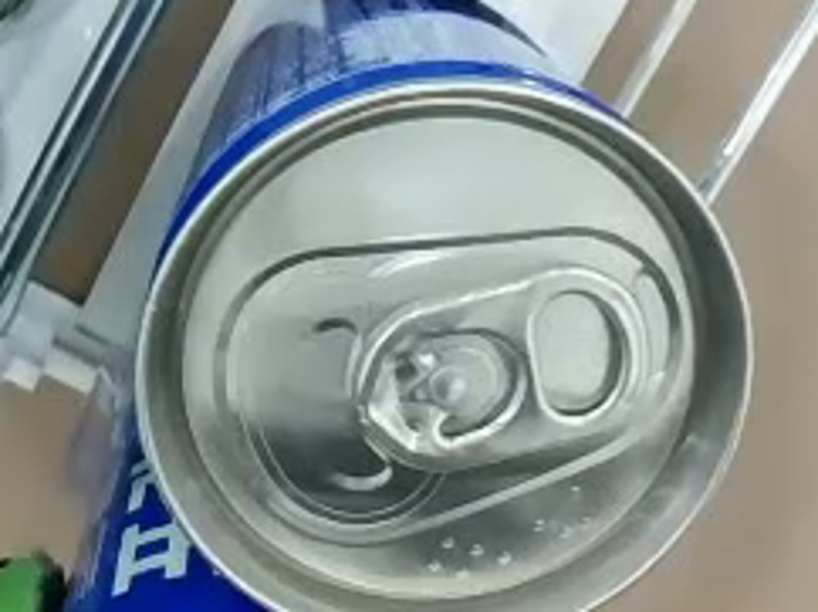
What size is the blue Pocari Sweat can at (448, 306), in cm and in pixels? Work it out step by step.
Actual size ≈ 4.9 cm
Edge pixels: (222, 571), (613, 114)
Size in pixels = √((613 - 222)² + (571 - 114)²) = 601 px
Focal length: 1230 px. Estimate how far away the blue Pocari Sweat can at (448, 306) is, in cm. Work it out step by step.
Distance = focal length · actual size / size in pixels = 1230 · 4.9 / 601 = 10.0 cm
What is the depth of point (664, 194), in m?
0.098
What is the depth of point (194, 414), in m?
0.098
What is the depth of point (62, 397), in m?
0.251
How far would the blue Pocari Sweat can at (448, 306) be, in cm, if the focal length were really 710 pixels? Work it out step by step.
Distance = focal length · actual size / size in pixels = 710 · 4.9 / 601 = 5.8 cm
